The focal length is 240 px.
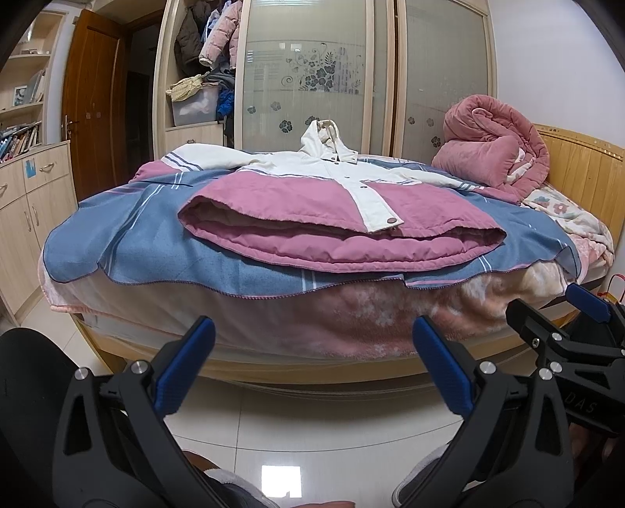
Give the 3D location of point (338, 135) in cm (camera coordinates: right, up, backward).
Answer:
(10.5, 47.3, -91.7)

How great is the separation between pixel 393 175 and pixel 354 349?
21.17 inches

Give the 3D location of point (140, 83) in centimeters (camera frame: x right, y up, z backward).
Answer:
(-188.5, 180.8, -161.2)

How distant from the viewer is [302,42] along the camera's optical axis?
102.7 cm

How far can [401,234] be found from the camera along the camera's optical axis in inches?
13.45

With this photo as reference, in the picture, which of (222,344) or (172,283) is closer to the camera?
(172,283)

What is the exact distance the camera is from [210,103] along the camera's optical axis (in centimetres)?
122.4

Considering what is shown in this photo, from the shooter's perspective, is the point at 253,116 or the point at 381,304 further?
the point at 253,116

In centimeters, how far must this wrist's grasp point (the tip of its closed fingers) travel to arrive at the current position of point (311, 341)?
22.5

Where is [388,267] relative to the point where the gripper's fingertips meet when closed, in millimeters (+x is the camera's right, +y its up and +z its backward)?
(100, 10, -176)

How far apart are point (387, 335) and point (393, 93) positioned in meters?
1.468

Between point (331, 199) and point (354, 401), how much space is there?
583mm

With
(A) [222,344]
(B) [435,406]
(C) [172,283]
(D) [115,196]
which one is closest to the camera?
(C) [172,283]

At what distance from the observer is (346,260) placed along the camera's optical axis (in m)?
0.309

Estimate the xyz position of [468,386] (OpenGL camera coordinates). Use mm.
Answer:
(53, -46, -58)

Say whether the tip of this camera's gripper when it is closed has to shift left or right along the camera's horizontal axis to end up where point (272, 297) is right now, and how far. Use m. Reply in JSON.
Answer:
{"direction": "left", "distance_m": 0.050}

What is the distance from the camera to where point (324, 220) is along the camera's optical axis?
32.8 cm

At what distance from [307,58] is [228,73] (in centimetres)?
51.4

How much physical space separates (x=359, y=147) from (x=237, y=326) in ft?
4.401

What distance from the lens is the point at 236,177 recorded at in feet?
1.471

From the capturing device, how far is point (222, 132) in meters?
1.310

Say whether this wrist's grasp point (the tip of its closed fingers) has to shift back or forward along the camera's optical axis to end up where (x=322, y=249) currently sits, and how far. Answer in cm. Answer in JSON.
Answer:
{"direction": "forward", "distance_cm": 18.1}

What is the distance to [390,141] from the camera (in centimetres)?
137.5

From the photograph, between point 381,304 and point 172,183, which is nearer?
point 381,304

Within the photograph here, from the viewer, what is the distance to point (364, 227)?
342 mm

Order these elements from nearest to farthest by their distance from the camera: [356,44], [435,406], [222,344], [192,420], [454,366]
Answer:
[454,366] → [222,344] → [192,420] → [435,406] → [356,44]

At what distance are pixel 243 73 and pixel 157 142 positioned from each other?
70.4 cm
